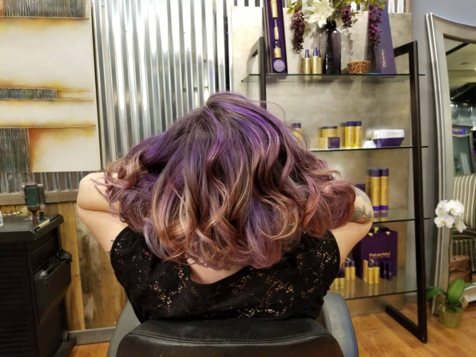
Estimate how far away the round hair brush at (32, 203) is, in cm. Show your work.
Opposite edges: (30, 183), (36, 224)
Real span across the line of sight ≈ 21.1 cm
Span in pixels = √((36 - 30)² + (224 - 183)²) = 41 px
Focal length ≈ 360 px
Depth = focal length × real span / span in pixels = 360 × 21.1 / 41 = 185.3 cm
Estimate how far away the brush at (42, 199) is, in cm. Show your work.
Opposite edges: (41, 183), (43, 218)
Real span across the line of sight ≈ 18.9 cm
Span in pixels = √((43 - 41)² + (218 - 183)²) = 35 px
Depth = focal length × real span / span in pixels = 360 × 18.9 / 35 = 194.4 cm
